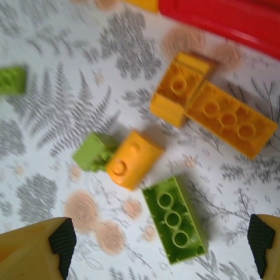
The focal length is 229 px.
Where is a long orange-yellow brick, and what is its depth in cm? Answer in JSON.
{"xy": [230, 121], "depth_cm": 17.6}
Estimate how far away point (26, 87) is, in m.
0.270
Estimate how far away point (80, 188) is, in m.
0.235
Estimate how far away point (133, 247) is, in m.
0.212
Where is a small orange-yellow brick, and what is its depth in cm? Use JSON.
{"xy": [133, 158], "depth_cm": 18.8}
